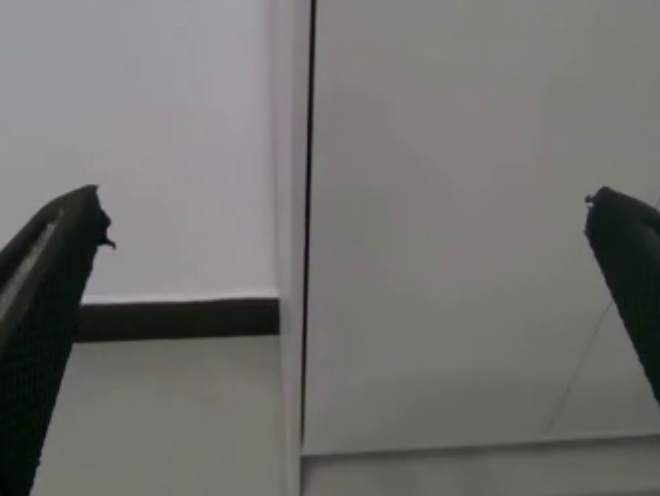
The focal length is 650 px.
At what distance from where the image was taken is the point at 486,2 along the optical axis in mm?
299

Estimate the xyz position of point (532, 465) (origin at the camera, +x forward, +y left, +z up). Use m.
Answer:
(0.674, -0.205, -0.222)

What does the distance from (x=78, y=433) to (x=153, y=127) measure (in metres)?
0.327

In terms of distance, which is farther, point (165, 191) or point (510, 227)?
point (165, 191)

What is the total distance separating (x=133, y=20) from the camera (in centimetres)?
50.9

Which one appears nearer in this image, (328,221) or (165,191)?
(328,221)

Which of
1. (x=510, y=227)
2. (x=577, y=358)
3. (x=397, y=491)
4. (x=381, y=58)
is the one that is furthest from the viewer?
(x=397, y=491)

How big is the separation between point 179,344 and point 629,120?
0.536m

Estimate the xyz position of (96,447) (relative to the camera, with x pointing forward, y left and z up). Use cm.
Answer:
(64.8, 23.9, -20.3)

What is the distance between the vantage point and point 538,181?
14.82 inches

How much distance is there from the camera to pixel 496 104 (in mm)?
337

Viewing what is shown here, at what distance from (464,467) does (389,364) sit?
25.4cm

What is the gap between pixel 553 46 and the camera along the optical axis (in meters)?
0.321

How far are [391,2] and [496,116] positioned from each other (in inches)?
3.47

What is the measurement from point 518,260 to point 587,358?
13.2 cm

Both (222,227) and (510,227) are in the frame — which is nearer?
(510,227)

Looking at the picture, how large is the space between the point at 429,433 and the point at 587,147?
290 millimetres

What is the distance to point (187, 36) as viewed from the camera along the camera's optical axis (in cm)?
52.3

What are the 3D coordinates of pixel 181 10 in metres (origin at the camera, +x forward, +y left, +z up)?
(0.510, 0.120, 0.190)

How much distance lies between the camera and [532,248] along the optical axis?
1.353ft

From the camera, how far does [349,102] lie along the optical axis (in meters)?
0.322

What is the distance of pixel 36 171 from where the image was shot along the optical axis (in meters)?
0.583

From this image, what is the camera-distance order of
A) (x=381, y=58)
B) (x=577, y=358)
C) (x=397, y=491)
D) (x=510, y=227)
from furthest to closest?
(x=397, y=491) > (x=577, y=358) > (x=510, y=227) > (x=381, y=58)
